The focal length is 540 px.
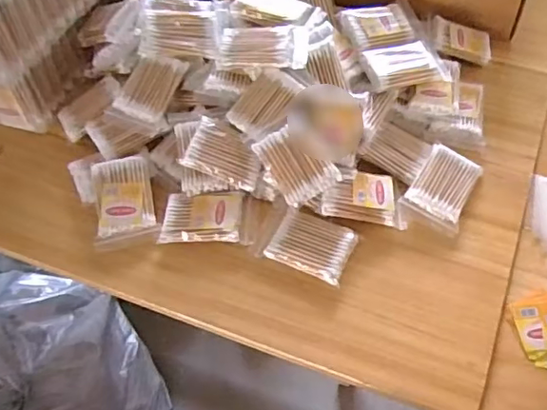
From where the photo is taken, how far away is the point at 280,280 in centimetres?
52.8

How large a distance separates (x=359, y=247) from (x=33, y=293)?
2.158ft

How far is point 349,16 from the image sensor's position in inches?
23.80

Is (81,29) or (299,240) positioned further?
(81,29)

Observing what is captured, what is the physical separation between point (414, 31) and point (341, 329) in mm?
357

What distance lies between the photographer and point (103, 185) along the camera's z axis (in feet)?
1.873

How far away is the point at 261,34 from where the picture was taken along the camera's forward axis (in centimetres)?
58.4

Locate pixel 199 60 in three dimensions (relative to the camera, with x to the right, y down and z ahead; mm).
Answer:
(-80, -161, 622)

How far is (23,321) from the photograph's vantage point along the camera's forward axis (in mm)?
956

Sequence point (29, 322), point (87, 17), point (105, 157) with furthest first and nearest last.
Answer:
point (29, 322) > point (87, 17) > point (105, 157)

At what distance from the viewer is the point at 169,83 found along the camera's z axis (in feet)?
1.973

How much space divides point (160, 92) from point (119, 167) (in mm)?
93

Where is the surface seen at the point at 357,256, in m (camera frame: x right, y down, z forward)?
(0.082, 0.050, 0.524)

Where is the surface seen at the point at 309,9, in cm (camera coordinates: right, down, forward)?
(4.2, -22.1, 61.4)

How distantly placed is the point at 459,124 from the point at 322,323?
0.265 m

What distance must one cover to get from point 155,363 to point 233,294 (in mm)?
558

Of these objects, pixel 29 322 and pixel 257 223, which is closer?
pixel 257 223

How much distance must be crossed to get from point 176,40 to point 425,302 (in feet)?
1.235

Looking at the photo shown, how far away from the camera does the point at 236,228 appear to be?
547 mm

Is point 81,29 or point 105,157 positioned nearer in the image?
point 105,157

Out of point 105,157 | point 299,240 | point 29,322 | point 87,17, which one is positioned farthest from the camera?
point 29,322

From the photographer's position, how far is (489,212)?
54.0 centimetres

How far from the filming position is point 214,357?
1.034m
